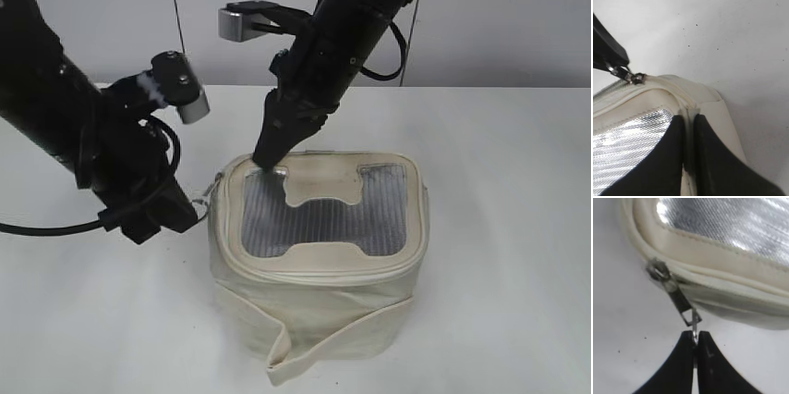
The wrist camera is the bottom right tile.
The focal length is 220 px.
How far does the camera sit from the small silver slider at (660, 270)? A rough figure will do.
Answer: 90 mm
Estimate how far from the lens the thin cream zipper at (734, 281) is. A rough figure will do.
Answer: 94 mm
Estimate the distance between the camera and pixel (779, 241). A rough figure will do.
Answer: 101 mm
Pixel (642, 329) nearer to the lens than pixel (698, 252)?
Answer: nope
How far are the small silver slider at (660, 270) and the thin cream zipper at (734, 281) from each other? A rough figure will do.
Answer: 32 mm
